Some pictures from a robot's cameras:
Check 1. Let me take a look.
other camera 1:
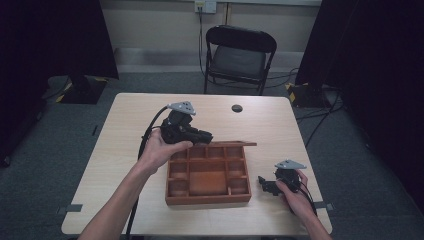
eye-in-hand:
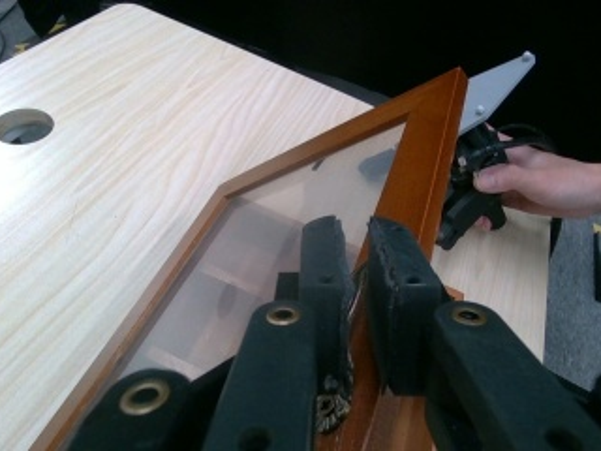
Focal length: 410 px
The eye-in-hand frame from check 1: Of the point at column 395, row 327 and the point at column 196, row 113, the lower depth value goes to the point at column 395, row 327.
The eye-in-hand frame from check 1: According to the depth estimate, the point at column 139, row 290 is 32cm from the camera.
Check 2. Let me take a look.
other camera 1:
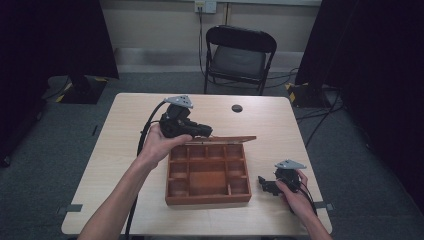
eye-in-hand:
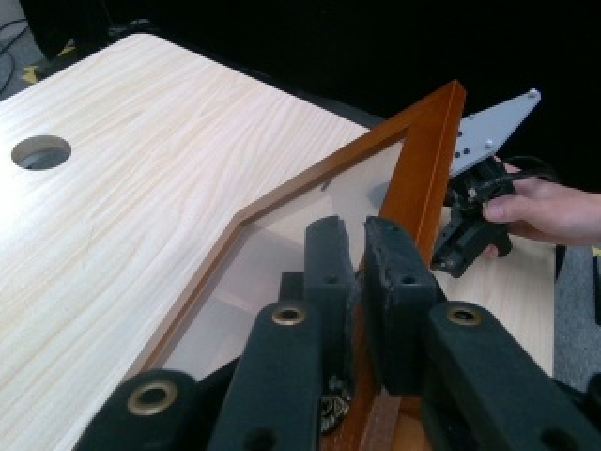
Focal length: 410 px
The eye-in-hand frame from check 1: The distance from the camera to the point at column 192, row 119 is 44cm.
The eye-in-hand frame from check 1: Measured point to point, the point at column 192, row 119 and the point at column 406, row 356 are 41cm apart.
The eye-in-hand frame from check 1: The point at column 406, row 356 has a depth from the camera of 8cm.
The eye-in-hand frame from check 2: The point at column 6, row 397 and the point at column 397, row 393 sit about 29cm from each other.
